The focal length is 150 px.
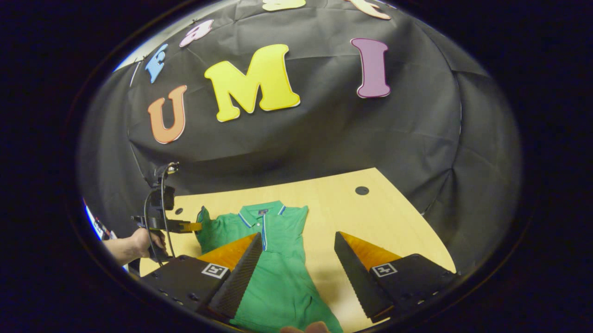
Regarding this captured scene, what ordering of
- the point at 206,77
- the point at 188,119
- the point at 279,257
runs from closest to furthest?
1. the point at 279,257
2. the point at 206,77
3. the point at 188,119

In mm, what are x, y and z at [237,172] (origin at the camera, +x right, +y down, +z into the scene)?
(-272, 8, 647)

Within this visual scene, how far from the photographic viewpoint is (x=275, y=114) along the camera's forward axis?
50.6cm

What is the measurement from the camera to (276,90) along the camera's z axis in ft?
1.48

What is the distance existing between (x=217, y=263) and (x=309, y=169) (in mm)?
587

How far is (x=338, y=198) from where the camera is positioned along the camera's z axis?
0.51 m

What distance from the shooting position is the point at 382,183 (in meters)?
0.53

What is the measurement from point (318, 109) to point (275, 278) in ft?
2.00

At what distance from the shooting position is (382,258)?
79mm

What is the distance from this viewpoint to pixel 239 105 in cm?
48.4

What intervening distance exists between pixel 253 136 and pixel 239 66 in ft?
1.11

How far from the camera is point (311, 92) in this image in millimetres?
451

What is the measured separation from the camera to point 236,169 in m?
0.64

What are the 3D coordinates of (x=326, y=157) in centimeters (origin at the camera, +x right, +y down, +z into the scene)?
(12.6, -6.3, 61.3)

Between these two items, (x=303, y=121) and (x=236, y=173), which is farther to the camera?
(x=236, y=173)

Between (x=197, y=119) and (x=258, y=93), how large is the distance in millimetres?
303

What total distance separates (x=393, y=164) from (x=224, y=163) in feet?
2.53

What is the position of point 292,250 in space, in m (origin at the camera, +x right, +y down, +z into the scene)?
(-0.012, 0.242, 0.343)

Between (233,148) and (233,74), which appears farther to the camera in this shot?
(233,148)

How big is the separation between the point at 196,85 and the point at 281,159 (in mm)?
560

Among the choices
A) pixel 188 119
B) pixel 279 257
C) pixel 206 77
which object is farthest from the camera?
pixel 188 119

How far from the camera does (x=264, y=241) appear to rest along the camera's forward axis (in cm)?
36.6

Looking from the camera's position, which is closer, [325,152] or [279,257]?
[279,257]
